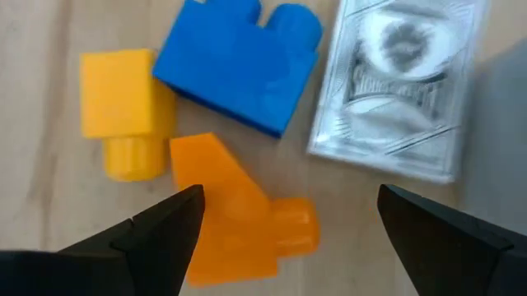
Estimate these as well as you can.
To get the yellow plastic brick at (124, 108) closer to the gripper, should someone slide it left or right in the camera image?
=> Right
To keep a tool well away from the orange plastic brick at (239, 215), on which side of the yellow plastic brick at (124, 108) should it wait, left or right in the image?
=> Left
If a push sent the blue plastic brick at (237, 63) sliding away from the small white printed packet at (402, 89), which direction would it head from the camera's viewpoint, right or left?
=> Left
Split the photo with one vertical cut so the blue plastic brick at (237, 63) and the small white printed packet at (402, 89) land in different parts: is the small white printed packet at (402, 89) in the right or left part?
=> Right
